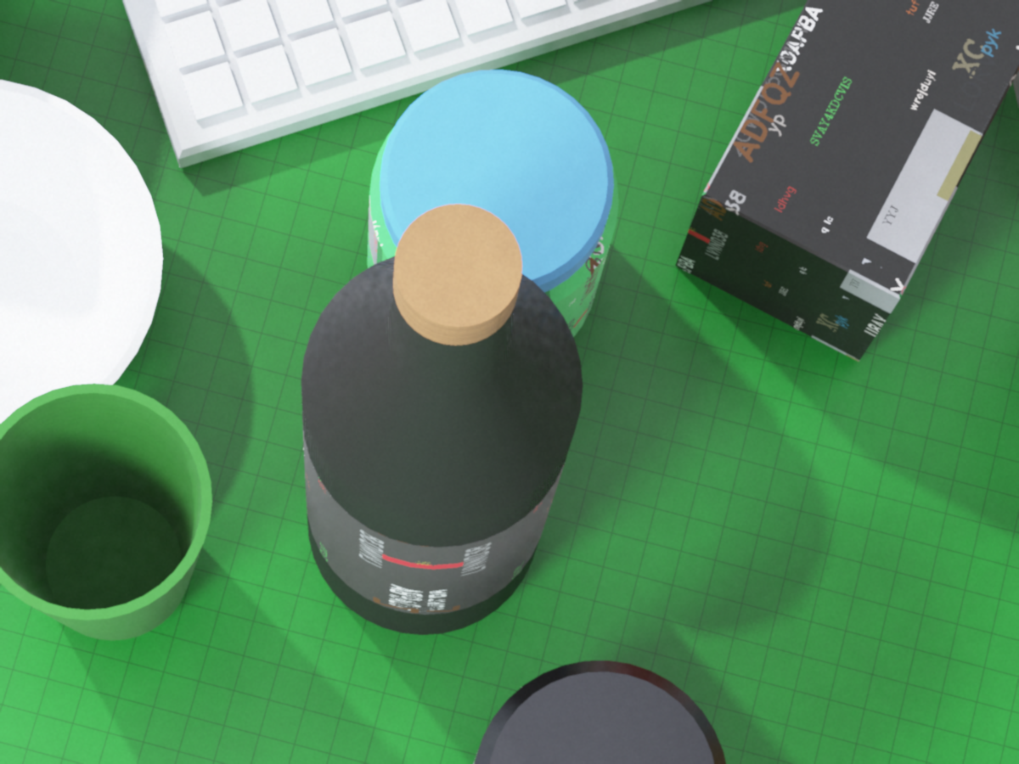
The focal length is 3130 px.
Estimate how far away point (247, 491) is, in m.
1.023
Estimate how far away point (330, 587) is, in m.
1.013
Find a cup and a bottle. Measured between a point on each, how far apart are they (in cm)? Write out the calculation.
Cup: at (100, 508), depth ≈ 101.5 cm
Bottle: at (436, 425), depth ≈ 80.1 cm
Gap in the image plane ≈ 11.8 cm
Depth gap = 101.5 − 80.1 = 21.4 cm
Straight-line distance = √(gap in the image plane² + depth gap²) = √(11.8² + 21.4²) = 24.4 cm
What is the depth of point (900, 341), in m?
1.048
